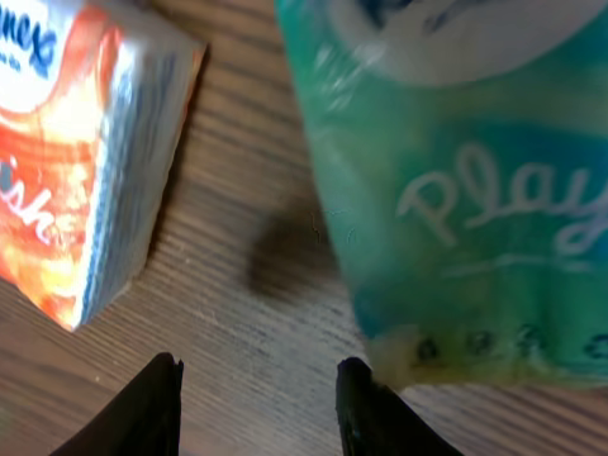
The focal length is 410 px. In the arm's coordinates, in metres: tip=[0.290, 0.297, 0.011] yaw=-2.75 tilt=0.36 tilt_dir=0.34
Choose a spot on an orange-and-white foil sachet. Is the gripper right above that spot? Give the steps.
Orange-and-white foil sachet: pixel (77, 69)
Where the gripper would land: (294, 329)
Error right in the image ≈ -0.033 m
Error up in the image ≈ 0.066 m
Image right, in the arm's axes = (cos(yaw), sin(yaw)) = (cos(-2.75), sin(-2.75)) = (-0.924, -0.382)
Image up, in the arm's axes = (-sin(yaw), cos(yaw)) = (0.382, -0.924)
Move = error right × image right + error up × image up = -0.033 × (-0.924, -0.382) + 0.066 × (0.382, -0.924) = (0.056, -0.048) m
New position = tip + move = (0.290, 0.297) + (0.056, -0.048) = (0.346, 0.249) m
Length of the move = √(0.056² + (-0.048)²) = 0.074 m
Lined up (within 0.02 m)? 0.074 ≥ 0.02, so no
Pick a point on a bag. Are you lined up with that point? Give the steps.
Bag: pixel (492, 107)
Where the gripper would land: (294, 329)
Error right in the image ≈ 0.034 m
Error up in the image ≈ 0.063 m
Image right, in the arm's axes = (cos(yaw), sin(yaw)) = (cos(-2.75), sin(-2.75)) = (-0.924, -0.382)
Image up, in the arm's axes = (-sin(yaw), cos(yaw)) = (0.382, -0.924)
Move = error right × image right + error up × image up = 0.034 × (-0.924, -0.382) + 0.063 × (0.382, -0.924) = (-0.007, -0.071) m
New position = tip + move = (0.290, 0.297) + (-0.007, -0.071) = (0.283, 0.226) m
Length of the move = √((-0.007)² + (-0.071)²) = 0.071 m
Lined up (within 0.02 m)? 0.071 ≥ 0.02, so no
